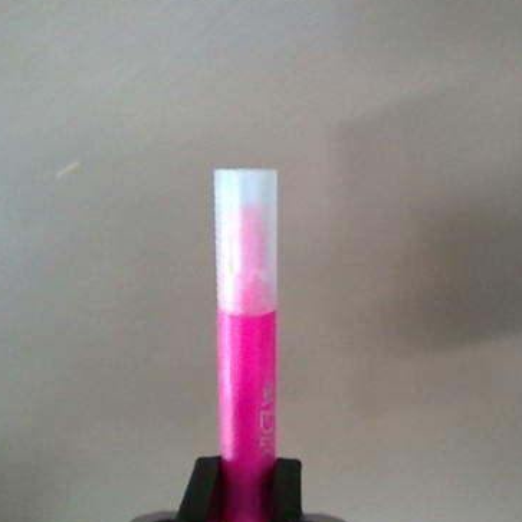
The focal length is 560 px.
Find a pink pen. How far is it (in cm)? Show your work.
Pixel: (245, 377)
Edge pixels: (219, 401), (276, 401)
Span in pixels = 276 - 219 = 57 px
Actual span ≈ 1.5 cm
Distance = focal length × actual span / span in pixels = 560 × 1.5 / 57 = 14.7 cm
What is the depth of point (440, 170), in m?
0.201
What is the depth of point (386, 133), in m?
0.198
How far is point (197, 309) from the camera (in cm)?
25.4
